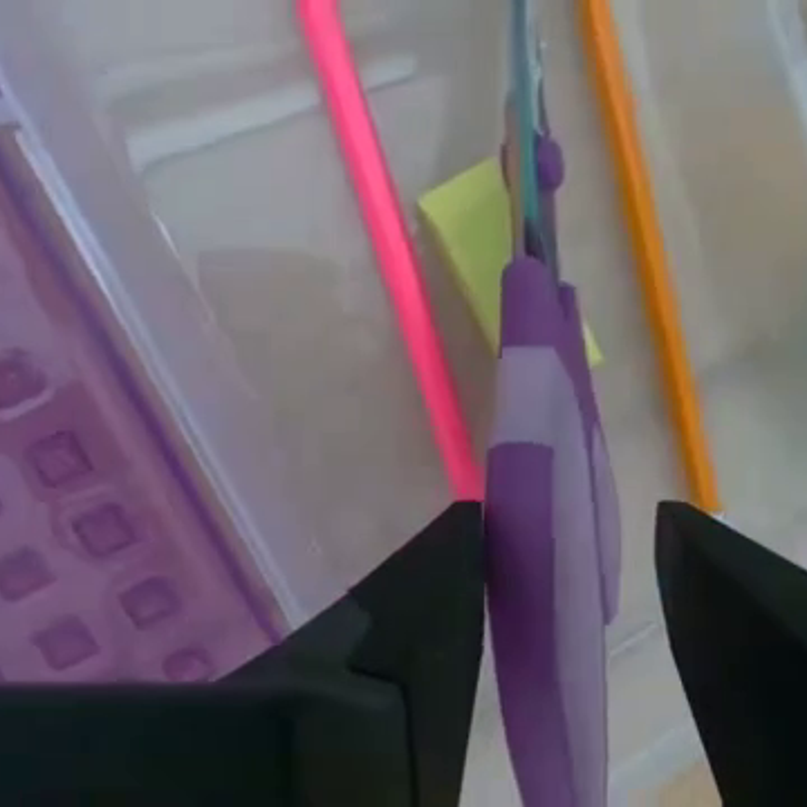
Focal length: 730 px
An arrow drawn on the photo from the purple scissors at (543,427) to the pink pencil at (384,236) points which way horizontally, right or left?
left
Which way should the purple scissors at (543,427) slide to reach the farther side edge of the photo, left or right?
left
